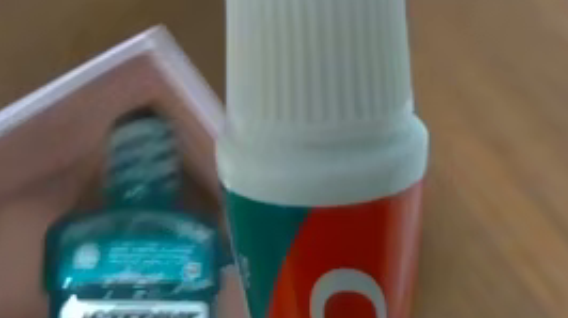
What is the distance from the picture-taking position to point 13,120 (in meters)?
0.24

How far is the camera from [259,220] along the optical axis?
6.6 cm

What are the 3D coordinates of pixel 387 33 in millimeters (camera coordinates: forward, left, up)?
(63, -9, 11)

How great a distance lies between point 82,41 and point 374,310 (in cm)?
31.1

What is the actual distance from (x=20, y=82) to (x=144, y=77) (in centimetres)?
8.9

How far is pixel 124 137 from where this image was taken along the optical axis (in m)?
0.31

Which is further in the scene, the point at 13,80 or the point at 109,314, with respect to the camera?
the point at 13,80

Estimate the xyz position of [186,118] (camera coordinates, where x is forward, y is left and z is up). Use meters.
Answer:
(0.294, 0.040, 0.017)

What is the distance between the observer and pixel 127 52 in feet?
0.84

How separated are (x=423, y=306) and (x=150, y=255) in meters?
0.14

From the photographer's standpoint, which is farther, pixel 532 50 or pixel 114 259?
pixel 532 50

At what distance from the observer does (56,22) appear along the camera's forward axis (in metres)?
0.35

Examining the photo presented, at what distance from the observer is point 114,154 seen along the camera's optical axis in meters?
0.31

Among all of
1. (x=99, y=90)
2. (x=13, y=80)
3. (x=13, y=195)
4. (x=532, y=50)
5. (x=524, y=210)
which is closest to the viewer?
(x=99, y=90)

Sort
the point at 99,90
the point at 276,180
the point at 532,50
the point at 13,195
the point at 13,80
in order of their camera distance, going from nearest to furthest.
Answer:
the point at 276,180
the point at 99,90
the point at 13,195
the point at 13,80
the point at 532,50

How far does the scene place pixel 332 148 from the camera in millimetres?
63

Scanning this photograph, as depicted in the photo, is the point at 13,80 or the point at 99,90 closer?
the point at 99,90

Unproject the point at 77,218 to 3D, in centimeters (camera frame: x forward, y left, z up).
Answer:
(29.3, 8.6, -2.5)

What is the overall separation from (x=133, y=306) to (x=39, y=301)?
0.05 m

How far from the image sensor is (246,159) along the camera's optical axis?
6.6 cm

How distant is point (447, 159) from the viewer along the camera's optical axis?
14.46 inches

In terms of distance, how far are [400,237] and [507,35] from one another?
1.180 feet
